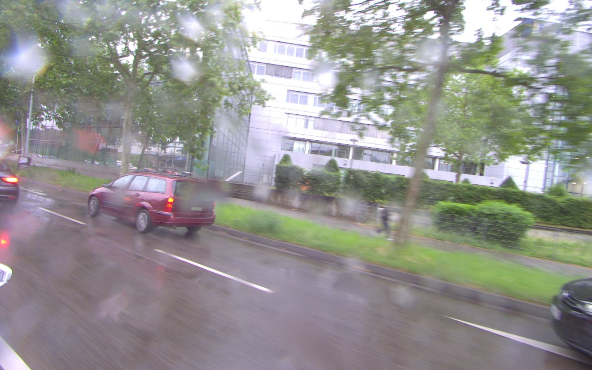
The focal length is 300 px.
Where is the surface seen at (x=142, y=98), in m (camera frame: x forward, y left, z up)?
(18.98, 9.66, 5.71)

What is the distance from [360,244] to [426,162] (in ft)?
9.66

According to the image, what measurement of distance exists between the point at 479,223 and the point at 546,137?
8459 mm

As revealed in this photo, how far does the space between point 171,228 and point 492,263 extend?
8.49 metres

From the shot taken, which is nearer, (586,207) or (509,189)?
(586,207)

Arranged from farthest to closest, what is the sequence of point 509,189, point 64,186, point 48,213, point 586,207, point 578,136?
point 509,189 → point 586,207 → point 64,186 → point 48,213 → point 578,136

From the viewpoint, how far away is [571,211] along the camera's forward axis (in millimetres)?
20048

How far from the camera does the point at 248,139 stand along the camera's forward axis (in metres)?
49.6

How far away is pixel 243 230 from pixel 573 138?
374 inches

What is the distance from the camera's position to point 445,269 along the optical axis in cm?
749

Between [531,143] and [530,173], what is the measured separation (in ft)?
154

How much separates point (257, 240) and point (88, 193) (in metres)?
10.5

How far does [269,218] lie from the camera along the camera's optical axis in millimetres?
8984

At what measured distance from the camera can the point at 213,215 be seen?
7.83m

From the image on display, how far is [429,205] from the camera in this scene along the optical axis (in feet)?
64.4

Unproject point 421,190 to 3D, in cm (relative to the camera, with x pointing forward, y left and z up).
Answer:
(866, -352, 9)

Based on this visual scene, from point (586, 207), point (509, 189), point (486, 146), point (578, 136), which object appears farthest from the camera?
point (486, 146)

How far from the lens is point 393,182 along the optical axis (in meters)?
19.3

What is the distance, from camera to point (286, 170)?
21585 millimetres

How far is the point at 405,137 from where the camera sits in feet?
36.2

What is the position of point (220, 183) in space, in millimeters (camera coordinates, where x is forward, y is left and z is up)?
(26821, 6795, 818)

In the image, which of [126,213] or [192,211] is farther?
[126,213]

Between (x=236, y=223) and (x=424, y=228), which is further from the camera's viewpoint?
(x=424, y=228)
